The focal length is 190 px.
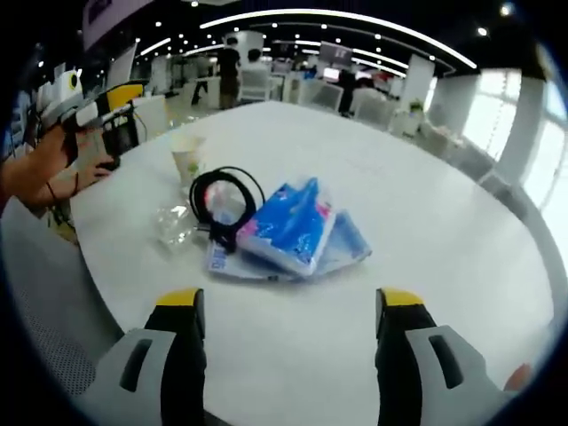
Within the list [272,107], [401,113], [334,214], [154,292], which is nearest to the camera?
[154,292]

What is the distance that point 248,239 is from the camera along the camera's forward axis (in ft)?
0.711

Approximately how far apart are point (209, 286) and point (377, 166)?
522mm

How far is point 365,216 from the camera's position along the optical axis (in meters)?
0.326

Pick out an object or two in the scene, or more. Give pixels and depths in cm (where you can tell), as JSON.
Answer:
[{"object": "cup", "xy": [188, 160], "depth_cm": 29.2}, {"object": "clear plastic wrapper", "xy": [173, 226]}, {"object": "black cable coil", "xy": [222, 200]}]

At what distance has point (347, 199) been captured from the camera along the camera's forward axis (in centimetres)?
35.8

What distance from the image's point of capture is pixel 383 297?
0.092 meters

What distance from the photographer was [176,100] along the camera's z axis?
13.437 feet

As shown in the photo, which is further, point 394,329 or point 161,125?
point 161,125

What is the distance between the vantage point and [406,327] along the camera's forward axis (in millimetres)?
61

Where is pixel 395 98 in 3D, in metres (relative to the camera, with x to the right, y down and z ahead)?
(3.044, -3.128, 4.026)

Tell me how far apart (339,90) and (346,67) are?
1.317 metres

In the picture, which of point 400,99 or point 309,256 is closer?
point 309,256

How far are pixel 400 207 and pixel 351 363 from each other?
333mm

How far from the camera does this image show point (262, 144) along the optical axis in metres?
0.510

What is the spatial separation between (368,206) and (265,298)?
0.263 m

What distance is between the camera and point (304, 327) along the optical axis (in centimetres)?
17.5

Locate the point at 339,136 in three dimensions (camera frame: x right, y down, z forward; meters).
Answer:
(0.195, -0.277, 0.659)
